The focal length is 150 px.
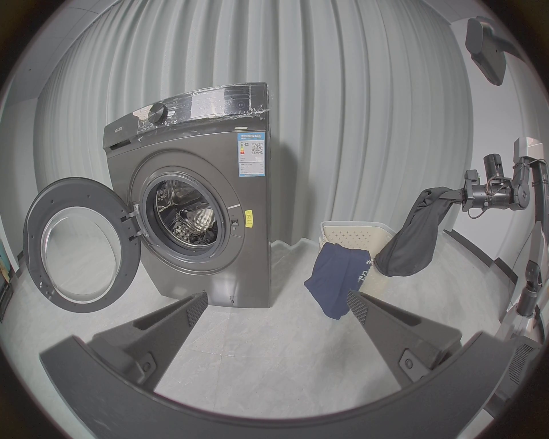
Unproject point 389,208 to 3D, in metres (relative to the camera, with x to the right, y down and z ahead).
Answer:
(0.926, -0.085, 1.010)

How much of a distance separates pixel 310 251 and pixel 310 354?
0.682 m

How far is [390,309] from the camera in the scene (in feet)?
0.196

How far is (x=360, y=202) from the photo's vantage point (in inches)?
40.32

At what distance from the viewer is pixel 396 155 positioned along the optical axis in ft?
2.793

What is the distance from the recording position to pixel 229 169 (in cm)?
36.3

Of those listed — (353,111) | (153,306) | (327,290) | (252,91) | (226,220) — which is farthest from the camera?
(353,111)

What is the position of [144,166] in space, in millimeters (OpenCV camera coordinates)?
(-403, -165, 356)

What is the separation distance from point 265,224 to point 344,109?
0.889 m

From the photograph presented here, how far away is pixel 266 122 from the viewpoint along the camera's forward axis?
1.039ft

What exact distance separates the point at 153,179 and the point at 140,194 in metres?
0.095

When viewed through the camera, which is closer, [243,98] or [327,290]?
[243,98]

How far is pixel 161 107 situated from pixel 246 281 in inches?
24.65

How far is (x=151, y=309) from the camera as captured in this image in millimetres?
551

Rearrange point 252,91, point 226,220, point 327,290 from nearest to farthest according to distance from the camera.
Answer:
point 252,91 < point 226,220 < point 327,290

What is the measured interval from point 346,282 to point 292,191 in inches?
24.43

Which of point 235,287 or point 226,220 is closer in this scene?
point 226,220

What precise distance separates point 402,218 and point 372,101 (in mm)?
992

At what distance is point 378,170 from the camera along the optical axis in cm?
88.0

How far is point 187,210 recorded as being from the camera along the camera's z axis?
753 mm

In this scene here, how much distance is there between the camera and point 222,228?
443mm

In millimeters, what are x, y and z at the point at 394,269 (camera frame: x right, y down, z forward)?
(369, 157, 366)

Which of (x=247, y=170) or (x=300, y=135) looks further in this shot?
(x=300, y=135)
